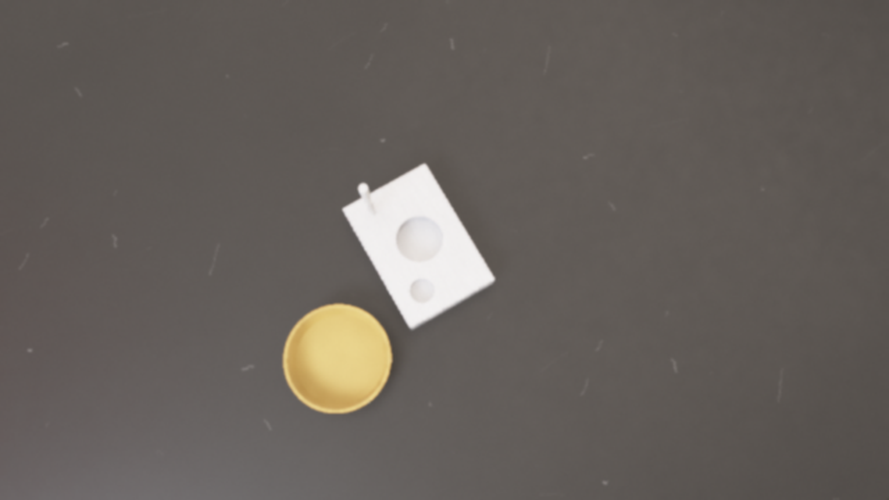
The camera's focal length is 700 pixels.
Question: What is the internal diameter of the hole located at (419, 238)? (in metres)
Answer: Roughly 0.033 m

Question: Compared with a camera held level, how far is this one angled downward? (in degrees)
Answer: Roughly 79 deg

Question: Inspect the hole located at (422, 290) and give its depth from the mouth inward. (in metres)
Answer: Roughly 0.009 m

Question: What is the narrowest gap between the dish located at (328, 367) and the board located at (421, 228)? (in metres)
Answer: Roughly 0.016 m

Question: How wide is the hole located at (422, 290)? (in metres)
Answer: Roughly 0.017 m

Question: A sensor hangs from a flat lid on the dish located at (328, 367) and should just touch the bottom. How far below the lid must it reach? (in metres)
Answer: Roughly 0.014 m

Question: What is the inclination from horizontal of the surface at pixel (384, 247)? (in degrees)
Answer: Roughly 0 deg

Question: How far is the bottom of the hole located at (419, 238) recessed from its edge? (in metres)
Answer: Roughly 0.014 m

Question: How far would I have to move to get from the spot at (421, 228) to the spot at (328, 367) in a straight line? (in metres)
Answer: Roughly 0.115 m

